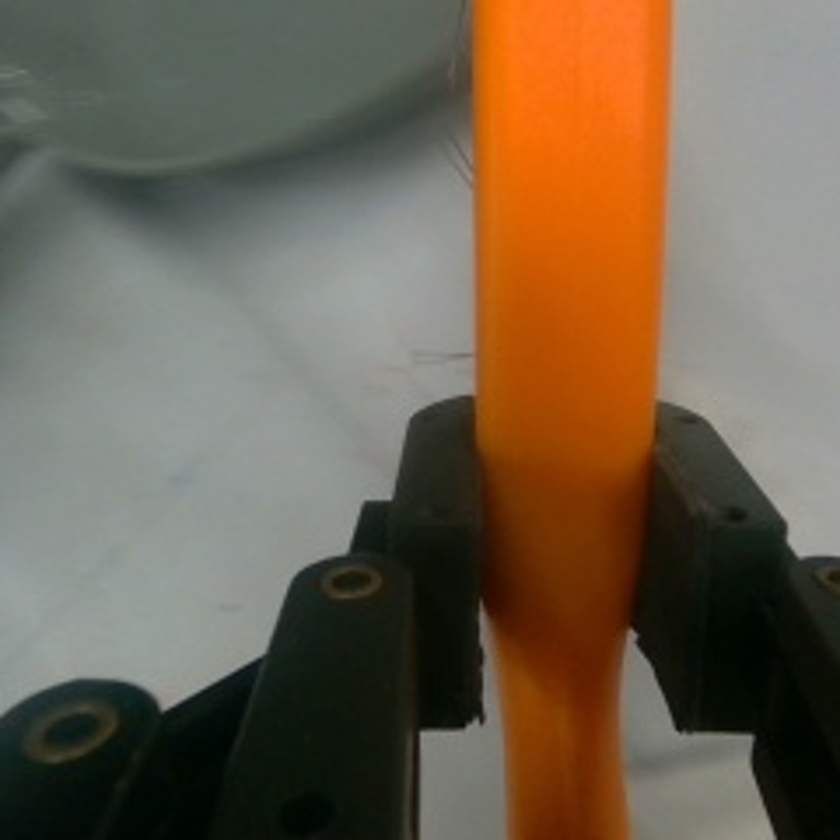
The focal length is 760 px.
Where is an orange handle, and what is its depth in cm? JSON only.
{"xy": [572, 54], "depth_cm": 7.8}
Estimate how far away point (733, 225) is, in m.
0.161
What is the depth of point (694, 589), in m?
0.076
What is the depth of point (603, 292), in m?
0.084
